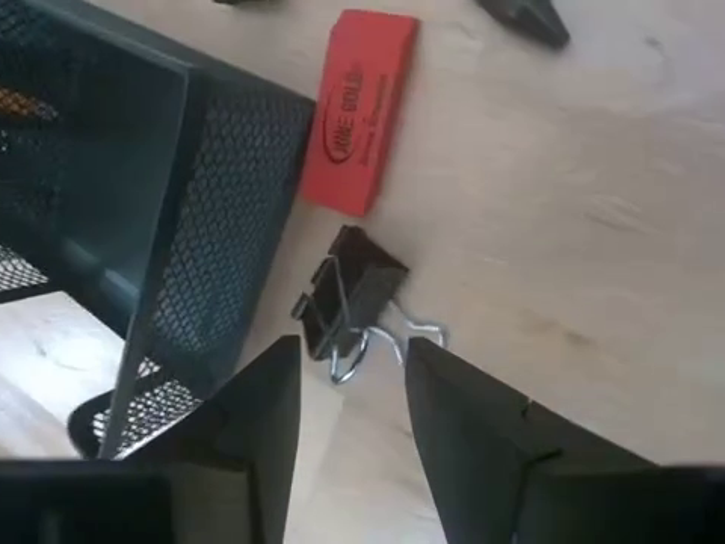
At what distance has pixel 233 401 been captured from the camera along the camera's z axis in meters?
0.068

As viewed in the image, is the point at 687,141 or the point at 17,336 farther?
the point at 17,336

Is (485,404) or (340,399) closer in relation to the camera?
(485,404)

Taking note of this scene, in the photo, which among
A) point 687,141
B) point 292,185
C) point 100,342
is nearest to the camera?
point 687,141

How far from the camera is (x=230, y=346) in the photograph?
0.154 m

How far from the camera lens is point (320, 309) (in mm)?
132

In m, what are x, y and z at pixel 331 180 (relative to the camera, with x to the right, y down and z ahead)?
(-0.009, -0.024, 0.131)

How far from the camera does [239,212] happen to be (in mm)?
122

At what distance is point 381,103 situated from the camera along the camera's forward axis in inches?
4.76

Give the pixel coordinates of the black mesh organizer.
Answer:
(59, 166)

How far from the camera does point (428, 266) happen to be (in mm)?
130

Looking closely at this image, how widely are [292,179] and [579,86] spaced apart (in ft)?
0.238

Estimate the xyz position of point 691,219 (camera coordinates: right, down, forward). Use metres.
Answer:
(0.067, -0.011, 0.106)

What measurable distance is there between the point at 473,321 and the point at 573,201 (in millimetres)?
37

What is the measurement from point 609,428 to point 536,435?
0.226 ft

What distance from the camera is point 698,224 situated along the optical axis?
0.105 metres

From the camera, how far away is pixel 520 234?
4.71 inches

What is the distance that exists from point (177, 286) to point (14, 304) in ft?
0.531
